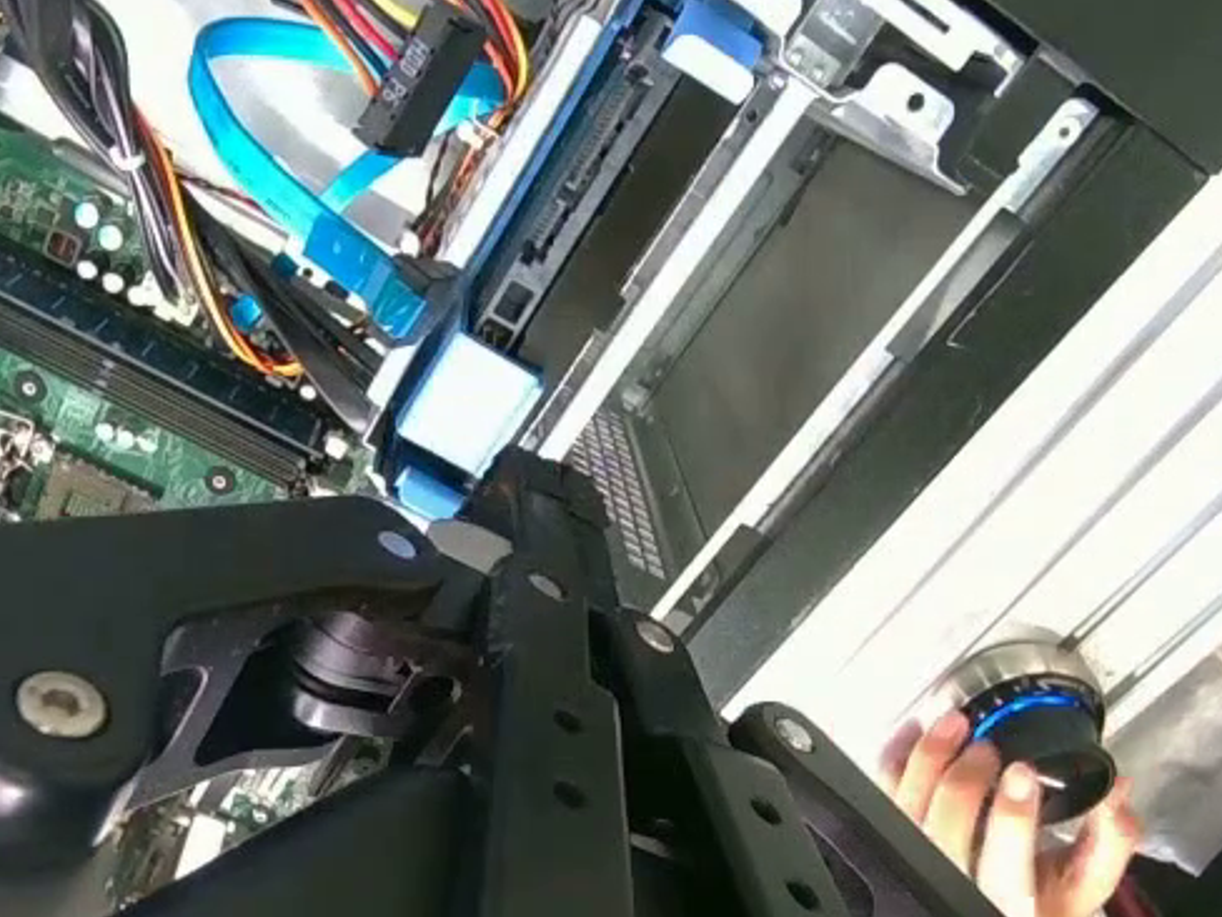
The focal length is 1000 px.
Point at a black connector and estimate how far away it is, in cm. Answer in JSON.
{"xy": [404, 113], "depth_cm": 15.6}
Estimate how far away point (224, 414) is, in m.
0.349
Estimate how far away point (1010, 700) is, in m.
0.418
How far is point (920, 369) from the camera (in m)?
0.188
